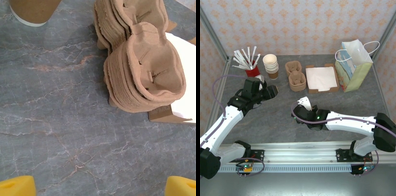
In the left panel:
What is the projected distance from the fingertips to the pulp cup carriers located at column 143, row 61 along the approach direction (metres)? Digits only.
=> 0.250
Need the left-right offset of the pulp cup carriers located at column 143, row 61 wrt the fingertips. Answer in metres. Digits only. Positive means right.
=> 0.071
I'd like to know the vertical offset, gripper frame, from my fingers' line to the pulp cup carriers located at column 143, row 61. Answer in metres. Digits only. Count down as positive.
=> -0.015
